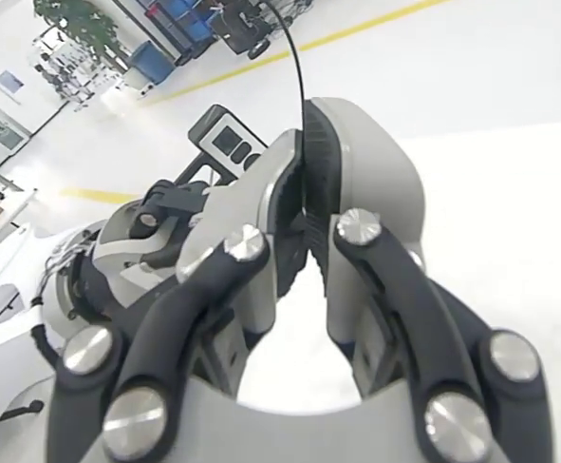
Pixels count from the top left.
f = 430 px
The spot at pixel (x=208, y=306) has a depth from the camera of 8cm.
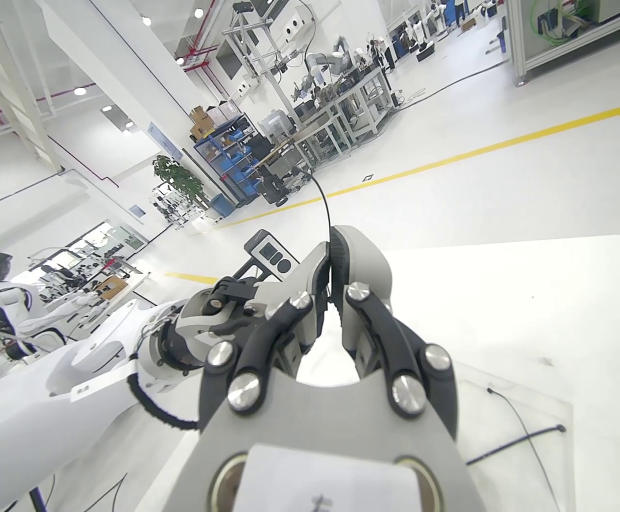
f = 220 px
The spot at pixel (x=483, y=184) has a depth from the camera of 150cm.
